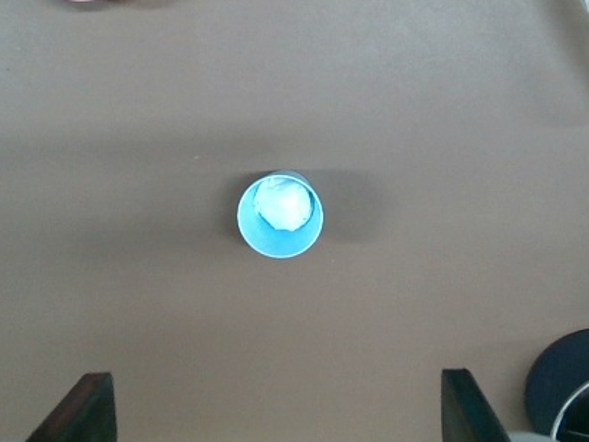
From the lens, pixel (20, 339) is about 0.64 meters away.
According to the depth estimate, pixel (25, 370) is 0.65 meters from the camera.
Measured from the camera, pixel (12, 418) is 0.66 meters away.
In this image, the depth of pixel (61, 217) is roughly 0.59 meters.
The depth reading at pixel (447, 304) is 0.60 meters.
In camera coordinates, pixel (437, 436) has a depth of 0.64 meters.
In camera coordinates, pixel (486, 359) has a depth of 0.61 meters.
